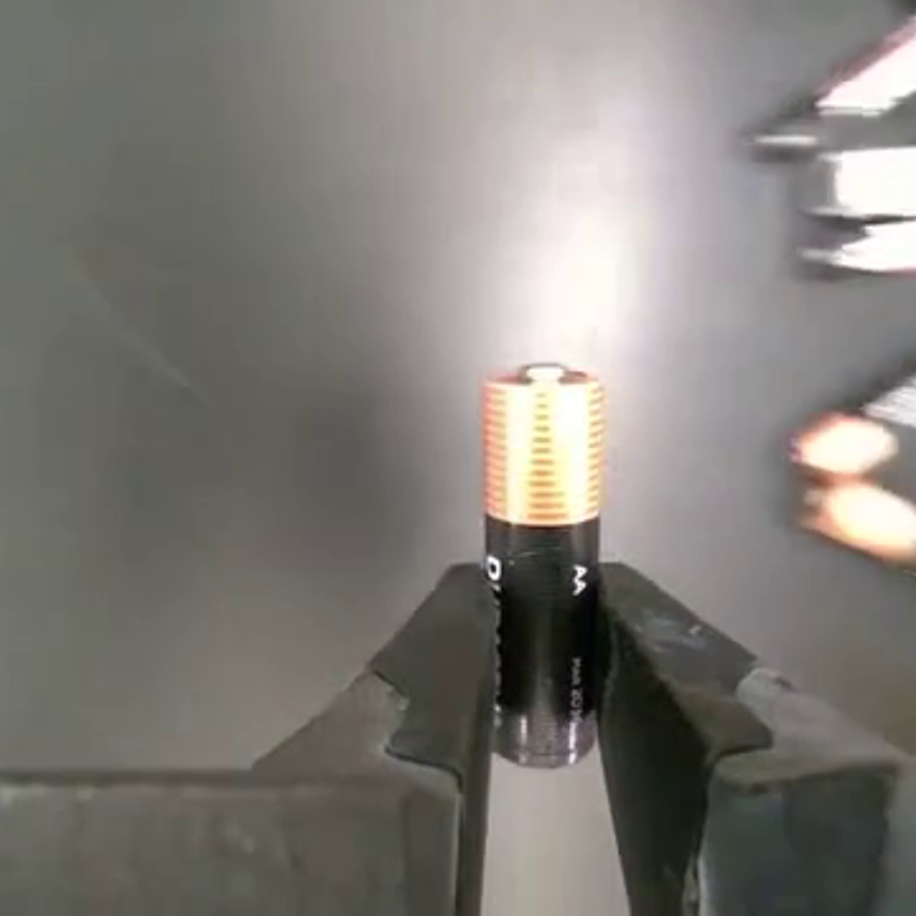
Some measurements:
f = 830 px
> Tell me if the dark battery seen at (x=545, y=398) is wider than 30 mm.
no
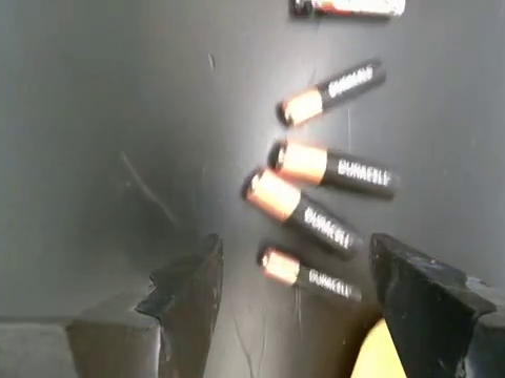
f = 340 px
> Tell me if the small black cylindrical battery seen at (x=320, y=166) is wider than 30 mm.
no
